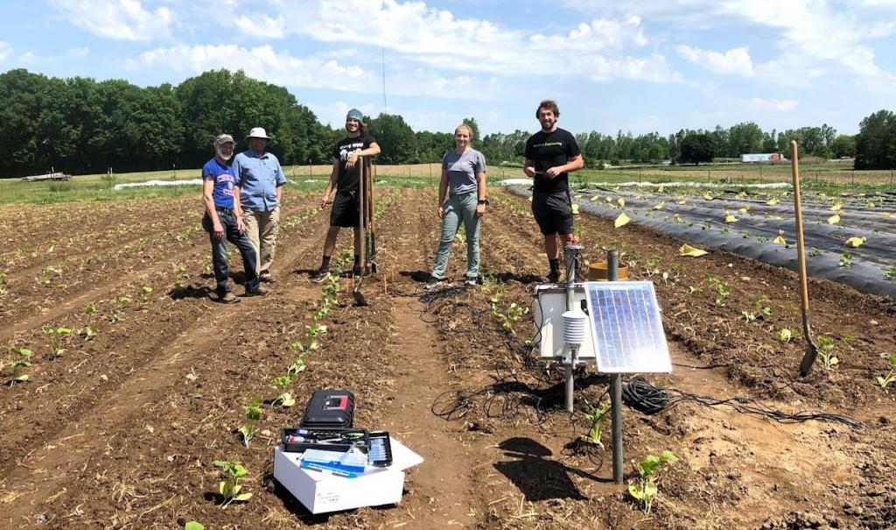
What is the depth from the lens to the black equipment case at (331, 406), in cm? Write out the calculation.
Opposite edges: (304, 408), (354, 408)
True span parallel to the image plane: about 29.9 cm
Span in pixels = 354 - 304 = 50 px
Focal length: about 580 px
Distance from the camera = focal length * true span / span in pixels = 580 * 29.9 / 50 = 346.8 cm
